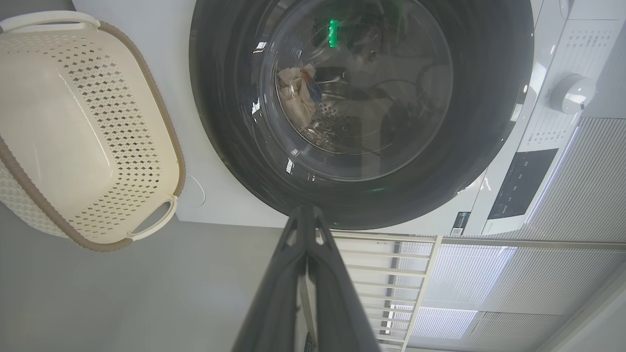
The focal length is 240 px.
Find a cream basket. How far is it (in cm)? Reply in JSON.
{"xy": [92, 166], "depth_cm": 40.9}
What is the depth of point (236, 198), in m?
0.513
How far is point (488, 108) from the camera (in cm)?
31.2
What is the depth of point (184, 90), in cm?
39.7
